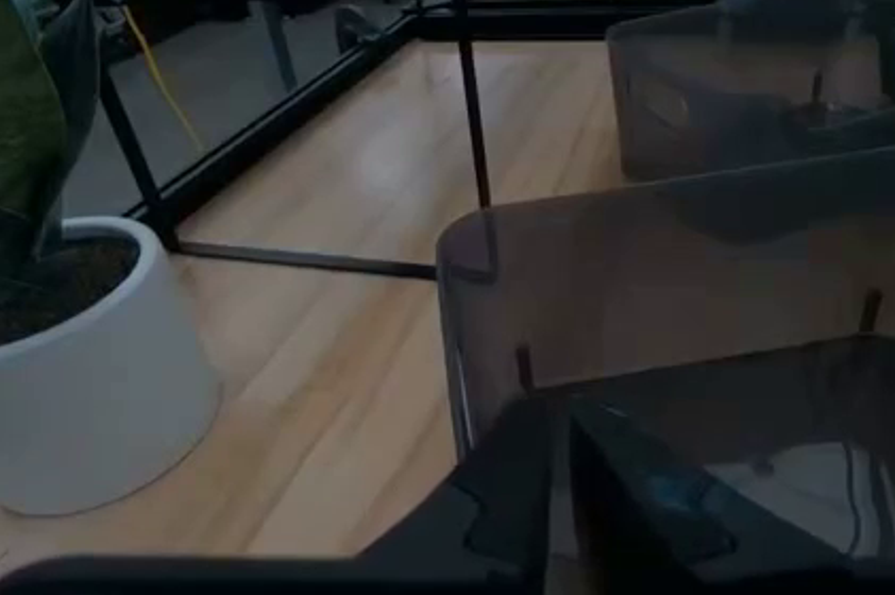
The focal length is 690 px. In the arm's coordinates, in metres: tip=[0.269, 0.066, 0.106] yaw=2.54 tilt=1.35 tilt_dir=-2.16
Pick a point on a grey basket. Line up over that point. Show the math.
Grey basket: at (781, 349)
Spot straight below the gripper: below the image
Offset right in the image ≈ 0.096 m
Offset up in the image ≈ 0.155 m
Image right, in the arm's axes = (cos(yaw), sin(yaw)) = (cos(2.54), sin(2.54)) = (-0.824, 0.566)
Image up, in the arm's axes = (-sin(yaw), cos(yaw)) = (-0.566, -0.824)
Move = offset right × image right + offset up × image up = 0.096 × (-0.824, 0.566) + 0.155 × (-0.566, -0.824) = (-0.167, -0.073) m
Target = tip + move = (0.269, 0.066) + (-0.167, -0.073) = (0.102, -0.007) m
Length of the move = √((-0.167)² + (-0.073)²) = 0.182 m
Lined up already (within 0.02 m)? 0.182 ≥ 0.02, so no
